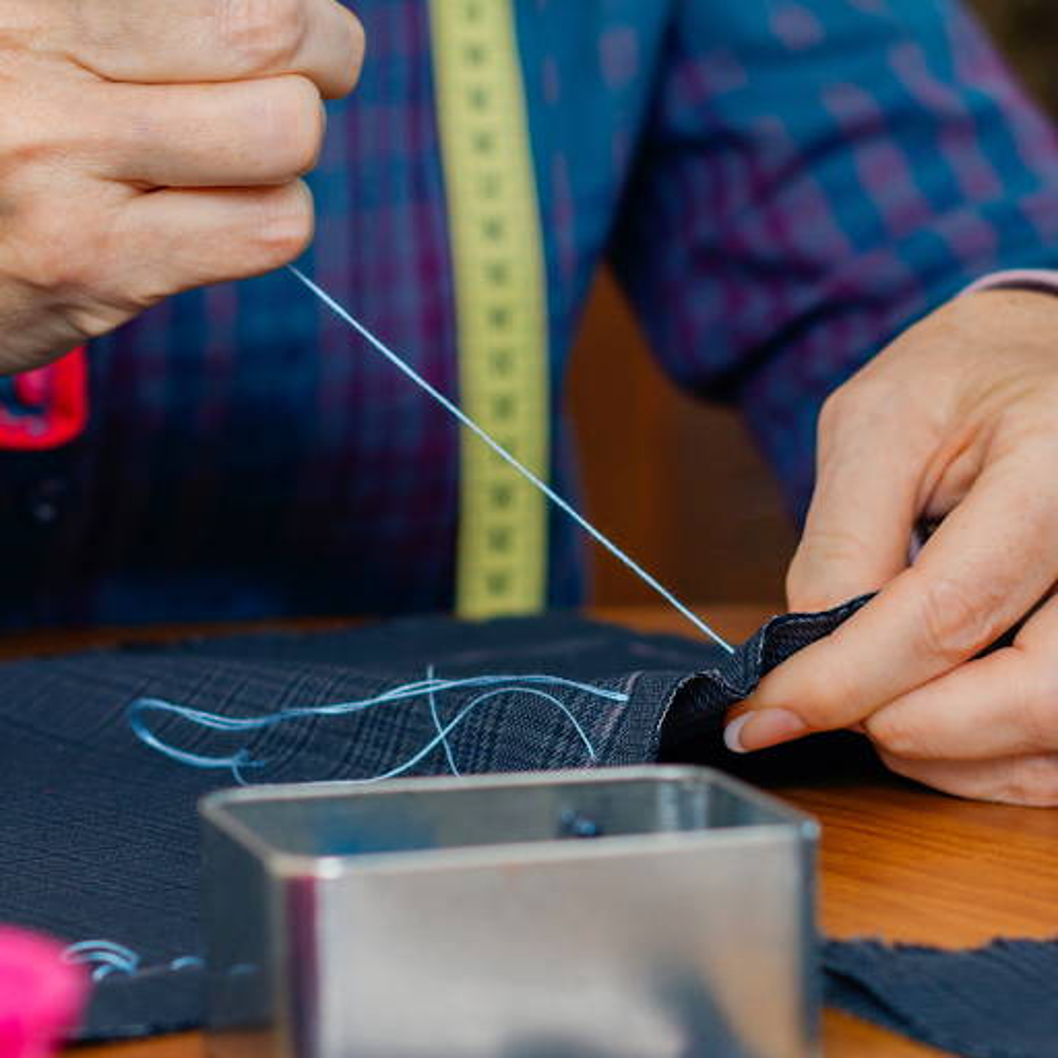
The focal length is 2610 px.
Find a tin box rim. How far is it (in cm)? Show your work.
Location: (503, 852)
Opposite edges: (205, 821), (806, 815)
Size in pixels = sqrt((806 - 205)**2 + (821 - 815)**2) = 601 px
Physical size ~ 9.5 cm
Depth = focal length * physical size / size in pixels = 2610 * 9.5 / 601 = 41.3 cm
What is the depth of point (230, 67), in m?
0.61
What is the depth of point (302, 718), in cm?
61.1
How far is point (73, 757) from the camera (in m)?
0.61
